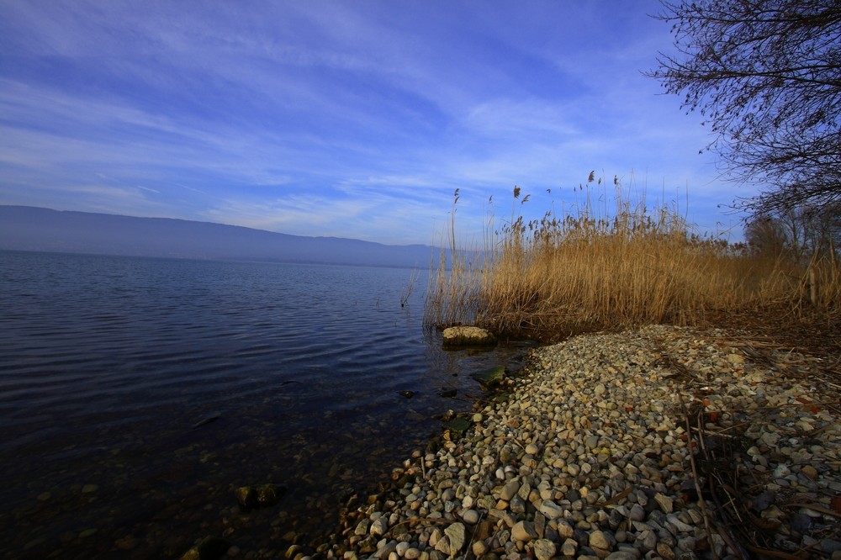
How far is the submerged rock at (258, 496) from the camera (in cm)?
286.3
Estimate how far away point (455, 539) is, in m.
2.19
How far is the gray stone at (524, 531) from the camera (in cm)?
207.4
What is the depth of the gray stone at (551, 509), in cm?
222.7
